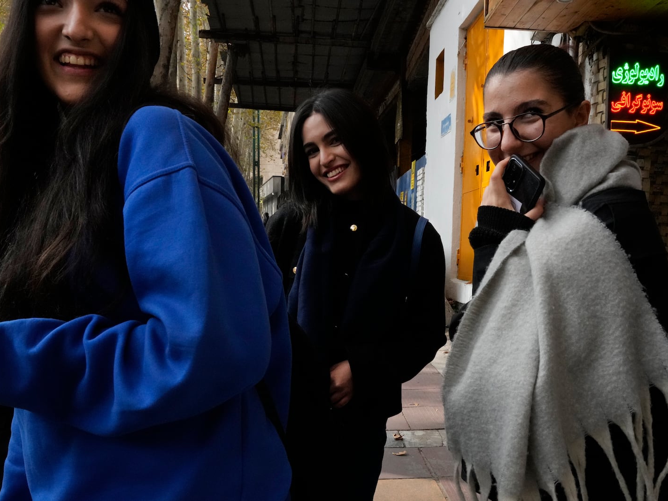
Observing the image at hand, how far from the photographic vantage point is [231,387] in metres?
0.78

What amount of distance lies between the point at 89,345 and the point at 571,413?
3.20 feet

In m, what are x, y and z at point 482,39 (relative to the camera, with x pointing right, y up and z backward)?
(1.83, 2.61, -6.71)

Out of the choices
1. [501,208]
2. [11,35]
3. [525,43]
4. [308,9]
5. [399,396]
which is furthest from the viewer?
[308,9]

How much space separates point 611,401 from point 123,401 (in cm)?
98

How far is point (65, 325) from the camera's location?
77 cm

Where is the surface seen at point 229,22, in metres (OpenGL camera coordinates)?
(-1.88, 4.07, -9.65)

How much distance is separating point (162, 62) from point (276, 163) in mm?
52352

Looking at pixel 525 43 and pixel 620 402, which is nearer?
pixel 620 402

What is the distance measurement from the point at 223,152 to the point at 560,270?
0.77m

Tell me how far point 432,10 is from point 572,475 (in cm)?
929

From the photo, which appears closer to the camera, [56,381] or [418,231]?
[56,381]

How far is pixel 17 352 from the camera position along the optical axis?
0.75 meters

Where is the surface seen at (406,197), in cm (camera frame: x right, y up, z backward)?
(154, 111, -1150)

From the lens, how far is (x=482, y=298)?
4.31ft

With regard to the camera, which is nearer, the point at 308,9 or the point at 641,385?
the point at 641,385

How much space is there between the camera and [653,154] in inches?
156

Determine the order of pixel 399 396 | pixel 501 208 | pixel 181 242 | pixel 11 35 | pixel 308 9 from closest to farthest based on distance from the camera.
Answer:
pixel 181 242, pixel 11 35, pixel 501 208, pixel 399 396, pixel 308 9

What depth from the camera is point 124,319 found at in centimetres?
86

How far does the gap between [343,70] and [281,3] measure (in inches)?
146

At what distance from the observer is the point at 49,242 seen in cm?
90

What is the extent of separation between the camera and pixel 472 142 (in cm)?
692

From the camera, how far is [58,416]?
78cm
